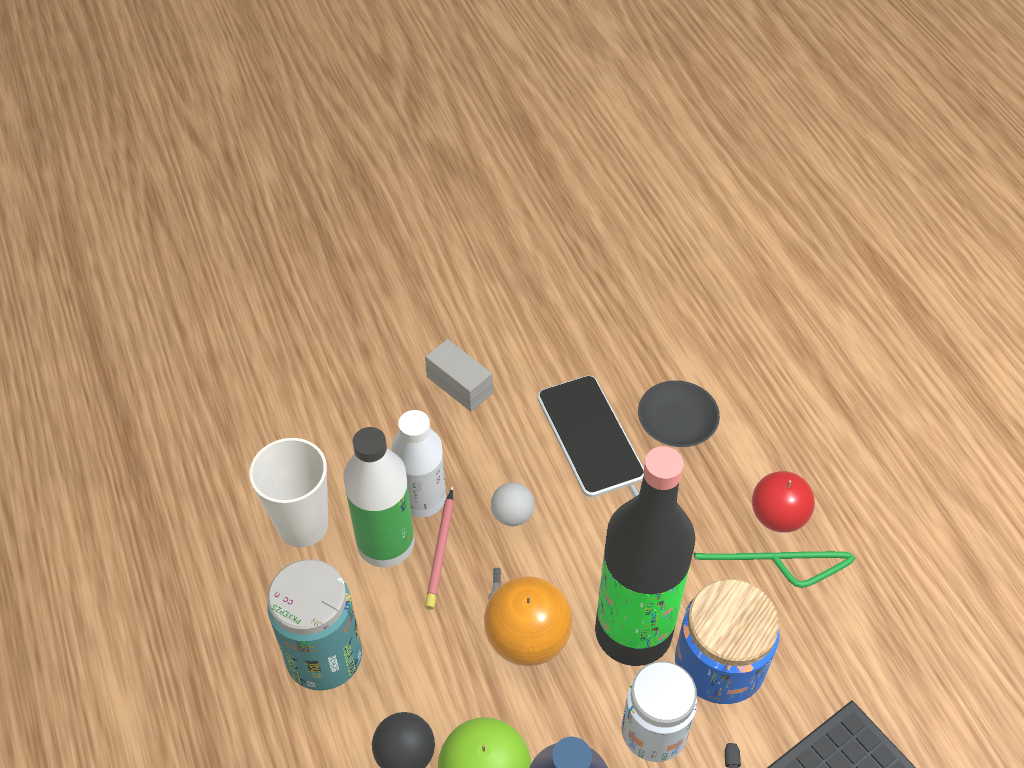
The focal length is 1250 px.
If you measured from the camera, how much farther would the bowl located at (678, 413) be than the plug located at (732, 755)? ~0.23m
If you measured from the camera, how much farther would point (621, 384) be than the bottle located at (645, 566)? ~0.35m
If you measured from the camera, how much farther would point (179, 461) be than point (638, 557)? ~0.29m
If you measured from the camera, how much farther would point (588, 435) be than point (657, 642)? ~0.18m
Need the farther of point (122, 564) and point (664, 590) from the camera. point (122, 564)
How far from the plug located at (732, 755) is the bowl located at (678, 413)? ~0.39m
